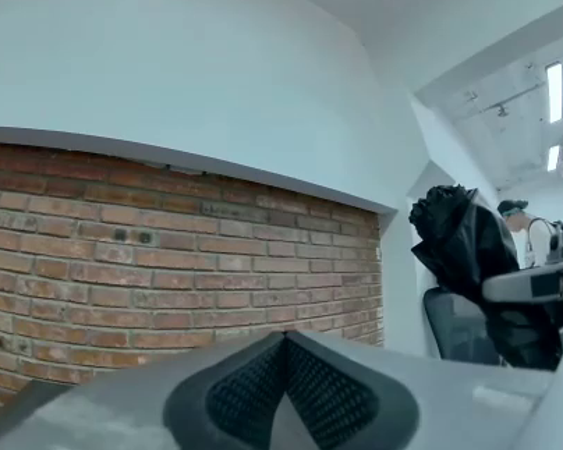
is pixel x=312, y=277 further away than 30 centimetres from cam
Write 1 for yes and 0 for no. 1
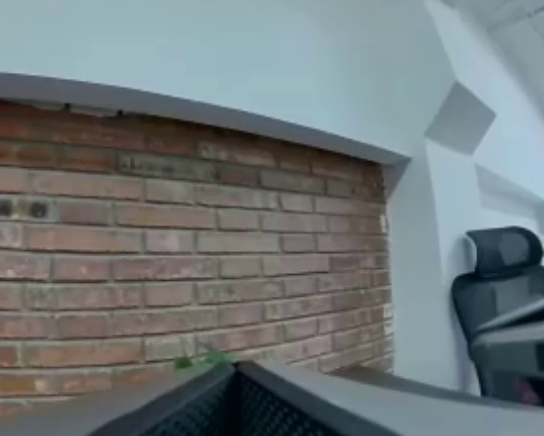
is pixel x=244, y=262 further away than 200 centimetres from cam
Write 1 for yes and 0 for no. 0
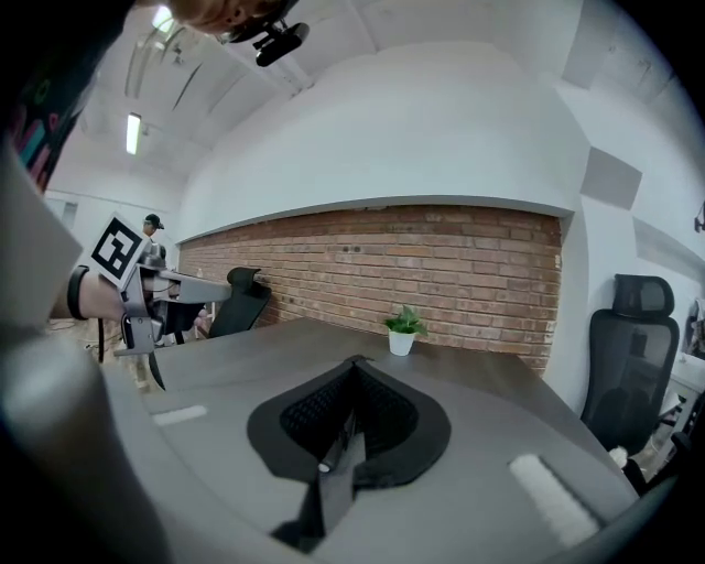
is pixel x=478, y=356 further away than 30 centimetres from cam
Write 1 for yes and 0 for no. 1
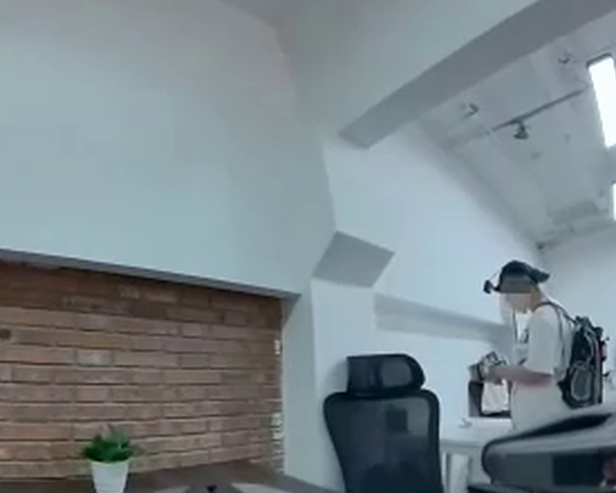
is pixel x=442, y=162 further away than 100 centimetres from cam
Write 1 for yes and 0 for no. 1
